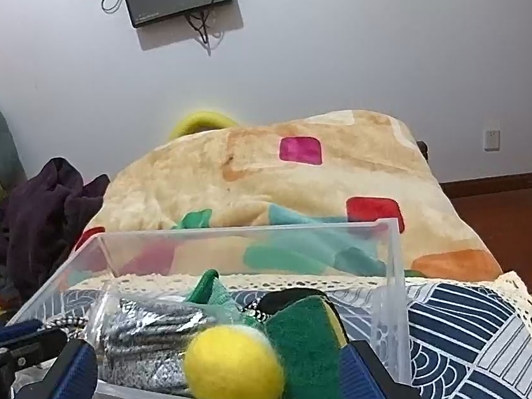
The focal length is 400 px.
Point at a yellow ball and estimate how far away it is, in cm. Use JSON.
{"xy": [232, 365], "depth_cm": 15.8}
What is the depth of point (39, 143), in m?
1.644
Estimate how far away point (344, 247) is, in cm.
27.0
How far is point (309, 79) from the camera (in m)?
1.380
